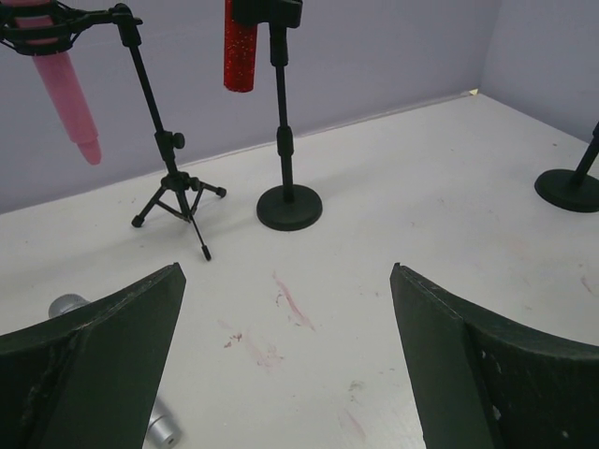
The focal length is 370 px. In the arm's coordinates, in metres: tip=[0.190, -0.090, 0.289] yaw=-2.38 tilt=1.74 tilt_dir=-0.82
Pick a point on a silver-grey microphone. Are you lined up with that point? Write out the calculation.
Silver-grey microphone: pixel (163, 434)
Where the gripper would land if lowered straight down: below the image
Offset right in the image ≈ -0.133 m
Offset up in the image ≈ 0.033 m
Image right, in the arm's axes = (cos(yaw), sin(yaw)) = (cos(-2.38), sin(-2.38)) = (-0.724, -0.690)
Image up, in the arm's axes = (-sin(yaw), cos(yaw)) = (0.690, -0.724)
Move = offset right × image right + offset up × image up = -0.133 × (-0.724, -0.690) + 0.033 × (0.690, -0.724) = (0.119, 0.068) m
Target = tip + move = (0.190, -0.090) + (0.119, 0.068) = (0.309, -0.022) m
Distance to move = √(0.119² + 0.068²) = 0.137 m
Lined up (within 0.02 m)? 0.137 ≥ 0.02, so no
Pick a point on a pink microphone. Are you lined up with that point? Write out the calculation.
Pink microphone: pixel (54, 67)
Where the gripper would land if lowered straight down: below the image
Offset right in the image ≈ -0.247 m
Offset up in the image ≈ 0.293 m
Image right, in the arm's axes = (cos(yaw), sin(yaw)) = (cos(-2.38), sin(-2.38)) = (-0.724, -0.690)
Image up, in the arm's axes = (-sin(yaw), cos(yaw)) = (0.690, -0.724)
Move = offset right × image right + offset up × image up = -0.247 × (-0.724, -0.690) + 0.293 × (0.690, -0.724) = (0.381, -0.042) m
Target = tip + move = (0.190, -0.090) + (0.381, -0.042) = (0.571, -0.132) m
Distance to move = √(0.381² + (-0.042)²) = 0.383 m
Lined up (within 0.02 m)? 0.383 ≥ 0.02, so no
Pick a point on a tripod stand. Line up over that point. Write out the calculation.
Tripod stand: pixel (69, 21)
Where the gripper would land if lowered straight down: below the image
Offset right in the image ≈ -0.220 m
Offset up in the image ≈ 0.305 m
Image right, in the arm's axes = (cos(yaw), sin(yaw)) = (cos(-2.38), sin(-2.38)) = (-0.724, -0.690)
Image up, in the arm's axes = (-sin(yaw), cos(yaw)) = (0.690, -0.724)
Move = offset right × image right + offset up × image up = -0.220 × (-0.724, -0.690) + 0.305 × (0.690, -0.724) = (0.370, -0.069) m
Target = tip + move = (0.190, -0.090) + (0.370, -0.069) = (0.560, -0.159) m
Distance to move = √(0.370² + (-0.069)²) = 0.376 m
Already lined up (within 0.02 m)? 0.376 ≥ 0.02, so no
